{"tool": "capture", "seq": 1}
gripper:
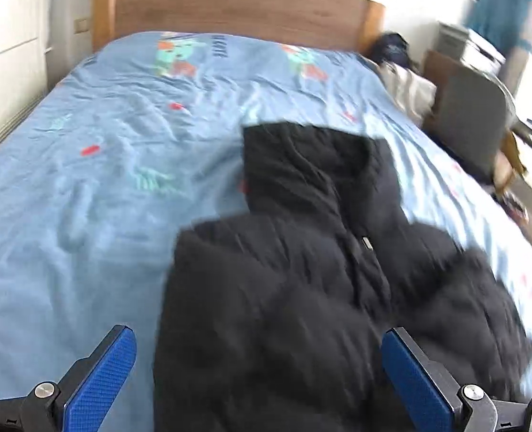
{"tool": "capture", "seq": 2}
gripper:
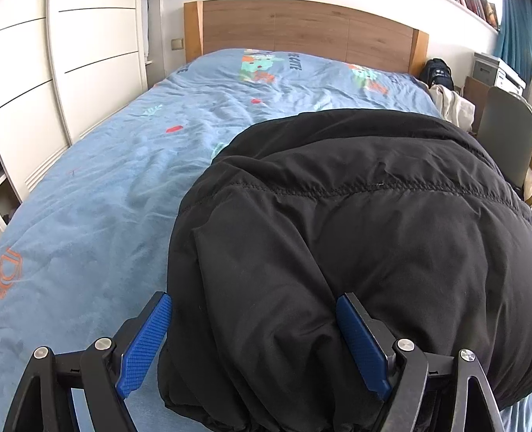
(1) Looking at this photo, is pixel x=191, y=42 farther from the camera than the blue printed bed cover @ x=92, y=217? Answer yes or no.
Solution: Yes
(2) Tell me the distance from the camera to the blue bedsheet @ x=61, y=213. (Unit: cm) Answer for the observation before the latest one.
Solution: Roughly 37.7 centimeters.
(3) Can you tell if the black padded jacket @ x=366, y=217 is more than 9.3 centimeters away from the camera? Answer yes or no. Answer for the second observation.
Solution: Yes
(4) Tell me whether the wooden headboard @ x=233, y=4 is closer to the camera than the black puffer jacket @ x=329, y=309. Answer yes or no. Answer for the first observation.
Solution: No
